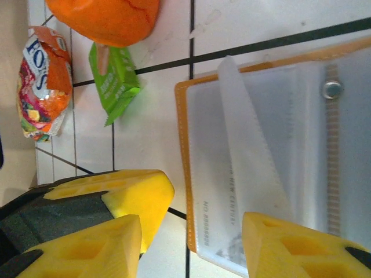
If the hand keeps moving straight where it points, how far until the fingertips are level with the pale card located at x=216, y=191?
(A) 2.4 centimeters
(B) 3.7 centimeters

(A) 2.4 centimeters

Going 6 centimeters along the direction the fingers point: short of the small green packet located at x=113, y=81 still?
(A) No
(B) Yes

(B) Yes

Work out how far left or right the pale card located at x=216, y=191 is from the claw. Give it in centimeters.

right: 1.3 centimeters

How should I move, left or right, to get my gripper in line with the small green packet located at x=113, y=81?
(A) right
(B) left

(B) left

